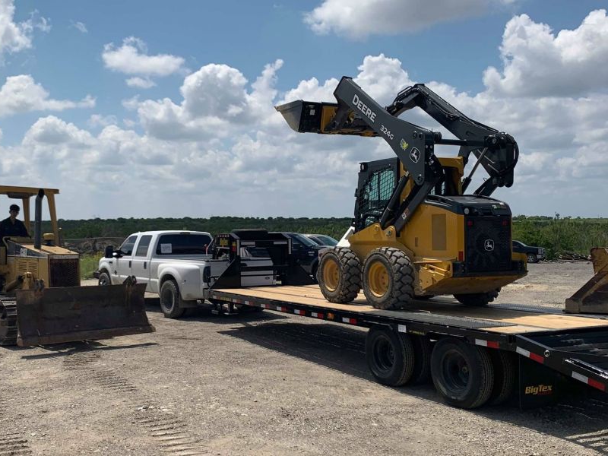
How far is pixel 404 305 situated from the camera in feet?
30.6

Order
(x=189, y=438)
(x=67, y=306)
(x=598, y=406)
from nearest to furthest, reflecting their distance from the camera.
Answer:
(x=189, y=438) → (x=598, y=406) → (x=67, y=306)

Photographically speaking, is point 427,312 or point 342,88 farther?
point 342,88

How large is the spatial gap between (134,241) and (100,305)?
15.1ft

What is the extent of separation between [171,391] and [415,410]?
2693 millimetres

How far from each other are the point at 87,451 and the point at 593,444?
14.2ft

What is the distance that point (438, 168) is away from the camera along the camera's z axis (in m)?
9.36

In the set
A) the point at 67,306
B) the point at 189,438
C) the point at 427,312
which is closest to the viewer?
the point at 189,438

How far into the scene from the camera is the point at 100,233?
55.3 m

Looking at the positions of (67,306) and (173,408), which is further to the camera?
(67,306)

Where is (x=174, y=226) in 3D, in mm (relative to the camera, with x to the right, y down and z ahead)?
(-13447, -117, 73768)

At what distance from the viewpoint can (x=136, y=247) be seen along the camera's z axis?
607 inches

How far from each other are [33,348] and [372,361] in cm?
527

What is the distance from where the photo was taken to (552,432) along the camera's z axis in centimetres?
676

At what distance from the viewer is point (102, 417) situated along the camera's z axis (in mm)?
6912

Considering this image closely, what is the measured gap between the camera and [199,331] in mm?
12539

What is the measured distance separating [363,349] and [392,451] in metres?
5.02

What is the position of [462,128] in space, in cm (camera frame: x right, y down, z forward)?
(222, -140, 1028)

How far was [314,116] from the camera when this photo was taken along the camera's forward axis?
1152 cm

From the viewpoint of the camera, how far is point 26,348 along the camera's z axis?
10.7 m

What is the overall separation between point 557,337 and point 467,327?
854 millimetres

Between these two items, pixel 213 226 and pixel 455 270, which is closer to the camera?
pixel 455 270

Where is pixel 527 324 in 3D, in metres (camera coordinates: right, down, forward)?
(2.35, 1.02, 7.79)
